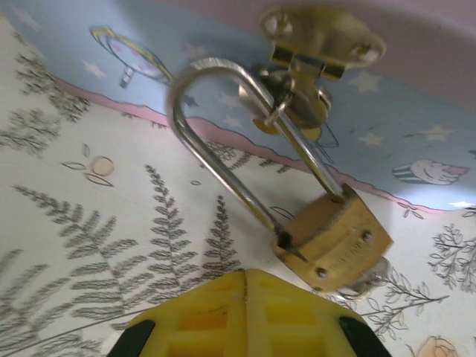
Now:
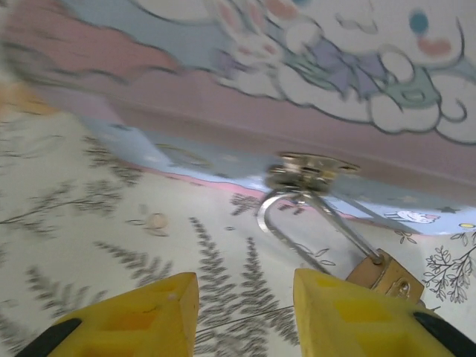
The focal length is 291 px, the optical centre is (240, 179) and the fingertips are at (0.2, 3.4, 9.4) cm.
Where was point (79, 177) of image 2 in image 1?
[4, 103]
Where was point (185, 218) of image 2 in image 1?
[139, 165]
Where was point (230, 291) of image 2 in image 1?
[189, 261]
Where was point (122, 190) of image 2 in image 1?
[60, 125]
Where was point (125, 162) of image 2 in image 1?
[63, 84]
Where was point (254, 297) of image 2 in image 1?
[219, 271]
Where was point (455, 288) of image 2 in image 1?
[467, 275]
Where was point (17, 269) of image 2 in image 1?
out of view
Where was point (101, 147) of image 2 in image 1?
[39, 71]
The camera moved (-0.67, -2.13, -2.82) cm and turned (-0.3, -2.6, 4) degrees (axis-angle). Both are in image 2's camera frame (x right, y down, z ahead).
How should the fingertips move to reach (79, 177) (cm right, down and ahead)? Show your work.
Match in image 1: (4, 103)
Lens distortion: small
Without the rotation = (4, 103) rotated by (0.3, 2.6, -4) degrees = (20, 120)
Shift in x = 20 - 79 = -59 px
Pixels from centre = 20 - 240 = -220 px
Depth = (focal length * move right - pixels from centre * move ahead) / shift = (291 * (-0.67) - (-220) * (-2.82)) / (-59) = (-194.97 - 620.4) / (-59) = -815.37 / (-59) = 13.8 cm
Right of the camera = (x - centre x) * depth / focal length = (79 - 240) * 13.8 / 291 = -7.6 cm
Down from the camera = (y - centre y) * depth / focal length = (177 - 179) * 13.8 / 291 = -0.1 cm
Offset = (right, down, depth) - fingertips = (-7.6, -0.1, 13.8) - (0.2, 3.4, 9.4) = (-7.8, -3.5, 4.4) cm
Would closing now pinch that exact spot? no
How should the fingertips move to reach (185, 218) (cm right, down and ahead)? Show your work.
Match in image 1: (139, 165)
Lens distortion: small
Without the rotation = (139, 165) rotated by (0.3, 2.6, -4) degrees = (153, 170)
Shift in y = 170 - 218 = -48 px
Pixels from centre = 170 - 179 = -9 px
Depth = (focal length * move down - pixels from centre * move ahead) / shift = (291 * (-2.13) - (-9) * (-2.82)) / (-48) = (-619.83 - 25.38) / (-48) = -645.21 / (-48) = 13.4 cm
Right of the camera = (x - centre x) * depth / focal length = (185 - 240) * 13.4 / 291 = -2.5 cm
Down from the camera = (y - centre y) * depth / focal length = (218 - 179) * 13.4 / 291 = 1.8 cm
Offset = (right, down, depth) - fingertips = (-2.5, 1.8, 13.4) - (0.2, 3.4, 9.4) = (-2.7, -1.6, 4.0) cm
Would closing now pinch that exact spot? no
